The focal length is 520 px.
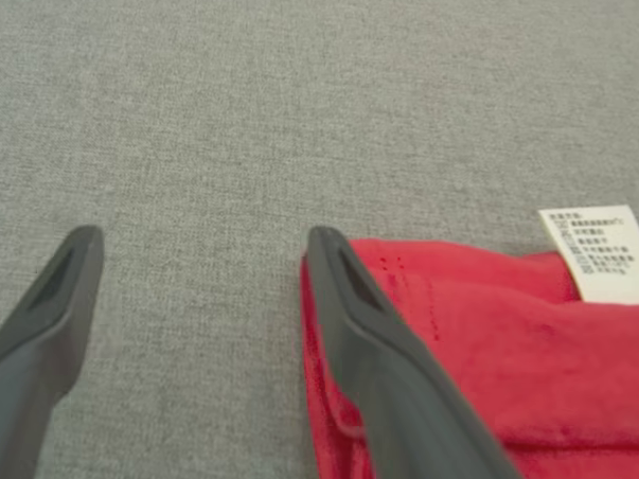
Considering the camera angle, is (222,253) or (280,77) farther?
(280,77)

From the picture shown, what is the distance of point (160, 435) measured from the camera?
0.12m

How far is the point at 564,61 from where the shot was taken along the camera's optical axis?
264 millimetres

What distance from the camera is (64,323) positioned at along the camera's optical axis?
7.4cm

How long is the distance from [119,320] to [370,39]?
6.94 inches

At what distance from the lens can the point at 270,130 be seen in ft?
0.63

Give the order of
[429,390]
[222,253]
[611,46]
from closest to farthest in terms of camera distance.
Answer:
[429,390] < [222,253] < [611,46]

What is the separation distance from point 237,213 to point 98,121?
0.07m

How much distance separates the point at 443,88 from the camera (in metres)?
0.23

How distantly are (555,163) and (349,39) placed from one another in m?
0.10

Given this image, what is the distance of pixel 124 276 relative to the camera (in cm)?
14.3

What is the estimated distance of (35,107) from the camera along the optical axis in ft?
0.57

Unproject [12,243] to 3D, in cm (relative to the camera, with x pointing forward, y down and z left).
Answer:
(14.0, 0.1, 9.1)

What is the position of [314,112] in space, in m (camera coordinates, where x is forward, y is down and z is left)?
(0.204, -0.050, 0.002)

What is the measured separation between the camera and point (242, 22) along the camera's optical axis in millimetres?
235

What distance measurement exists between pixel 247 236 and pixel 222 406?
53 millimetres

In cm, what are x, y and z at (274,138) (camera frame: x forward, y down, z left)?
(19.1, -3.8, 1.6)

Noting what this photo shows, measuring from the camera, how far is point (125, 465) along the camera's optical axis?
11.8 centimetres

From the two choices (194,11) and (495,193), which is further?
(194,11)

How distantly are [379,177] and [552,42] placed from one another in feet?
0.47

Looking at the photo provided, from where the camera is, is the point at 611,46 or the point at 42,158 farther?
the point at 611,46

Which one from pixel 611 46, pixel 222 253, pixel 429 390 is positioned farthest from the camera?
pixel 611 46

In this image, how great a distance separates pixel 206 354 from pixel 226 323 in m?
0.01
